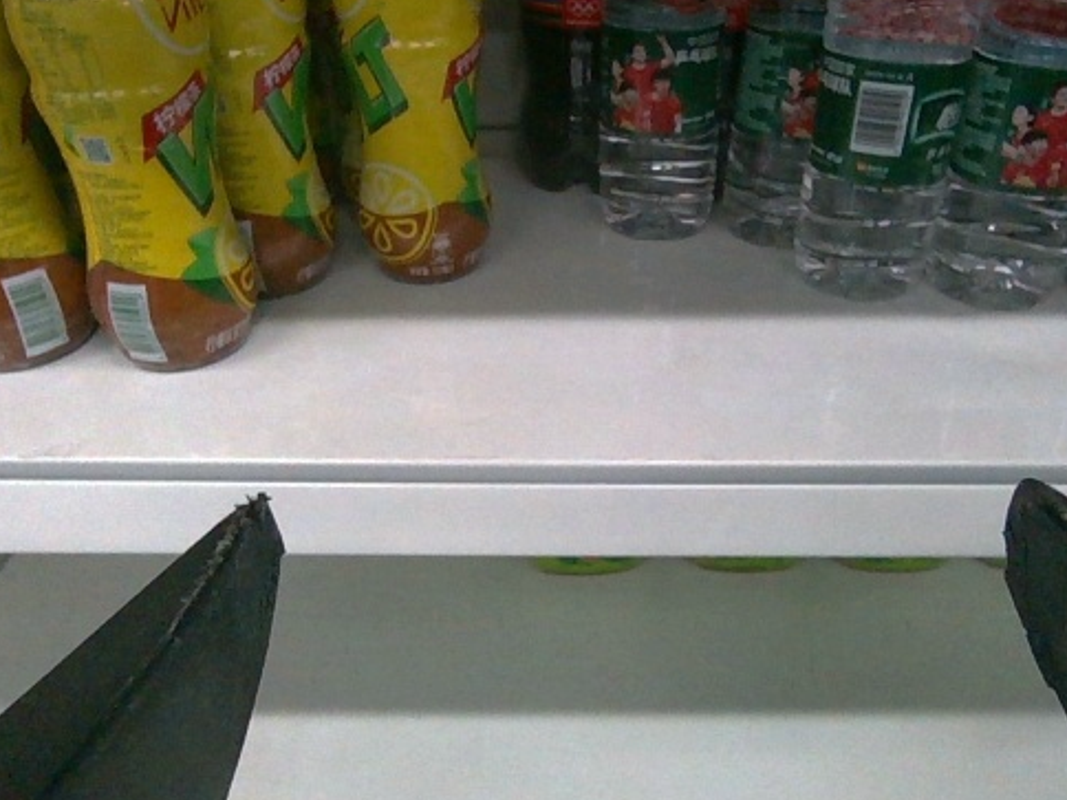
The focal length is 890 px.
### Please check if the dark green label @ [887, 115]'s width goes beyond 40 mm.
yep

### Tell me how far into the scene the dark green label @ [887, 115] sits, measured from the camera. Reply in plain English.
Its depth is about 384 mm.

